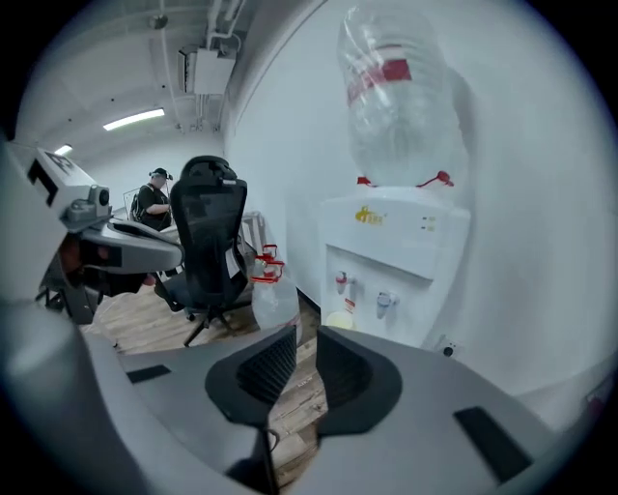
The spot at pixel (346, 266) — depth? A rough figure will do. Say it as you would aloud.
Thirteen inches
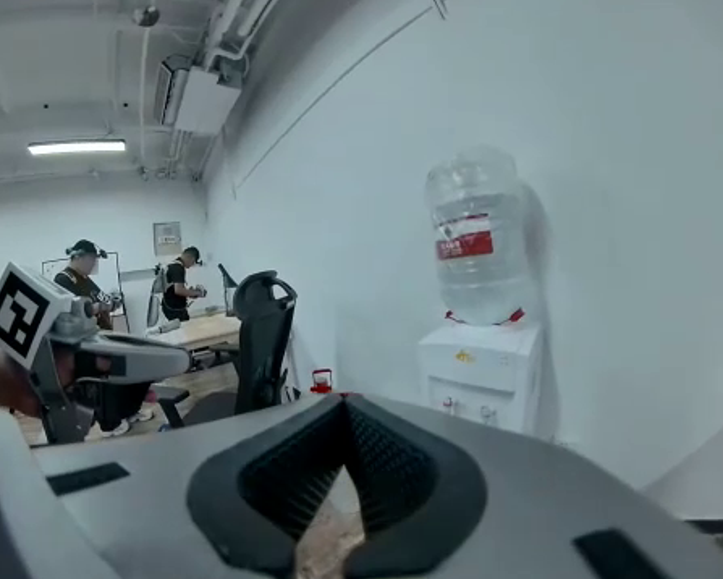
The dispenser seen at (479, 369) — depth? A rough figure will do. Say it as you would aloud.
Twenty-two inches
